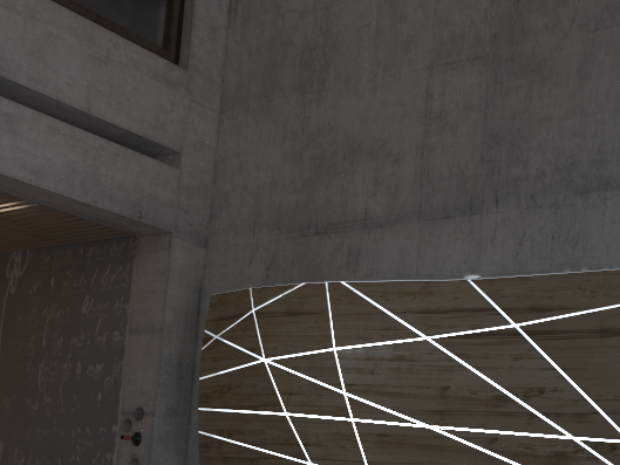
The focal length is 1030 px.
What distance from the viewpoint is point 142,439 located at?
6.90 meters

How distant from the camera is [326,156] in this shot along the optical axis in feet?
22.6

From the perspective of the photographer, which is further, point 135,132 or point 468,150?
point 135,132

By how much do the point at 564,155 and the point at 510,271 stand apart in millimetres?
697

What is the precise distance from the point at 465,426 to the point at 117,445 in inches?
104

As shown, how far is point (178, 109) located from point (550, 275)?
3.04m

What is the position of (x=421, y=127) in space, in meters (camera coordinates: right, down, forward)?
(0.69, -0.63, 6.44)

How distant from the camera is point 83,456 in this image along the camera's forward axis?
7249 millimetres

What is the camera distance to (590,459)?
511cm

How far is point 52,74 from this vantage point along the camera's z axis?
6.62m

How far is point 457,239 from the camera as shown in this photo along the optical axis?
6047 mm

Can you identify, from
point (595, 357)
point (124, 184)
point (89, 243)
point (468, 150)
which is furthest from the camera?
point (89, 243)

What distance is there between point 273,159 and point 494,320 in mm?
2191

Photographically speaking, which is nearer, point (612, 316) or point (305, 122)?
point (612, 316)

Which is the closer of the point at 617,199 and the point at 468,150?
the point at 617,199

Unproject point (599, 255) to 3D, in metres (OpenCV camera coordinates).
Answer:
(1.54, 0.12, 5.42)

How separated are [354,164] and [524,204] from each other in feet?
4.31

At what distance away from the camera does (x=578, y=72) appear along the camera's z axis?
19.1ft

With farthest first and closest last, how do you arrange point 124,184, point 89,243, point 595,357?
point 89,243, point 124,184, point 595,357

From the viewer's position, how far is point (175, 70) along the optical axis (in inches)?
291

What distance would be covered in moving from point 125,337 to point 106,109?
1.53 metres

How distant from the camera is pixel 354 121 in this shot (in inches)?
268

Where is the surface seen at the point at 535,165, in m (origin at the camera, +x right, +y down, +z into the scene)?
(1.27, -0.38, 5.83)
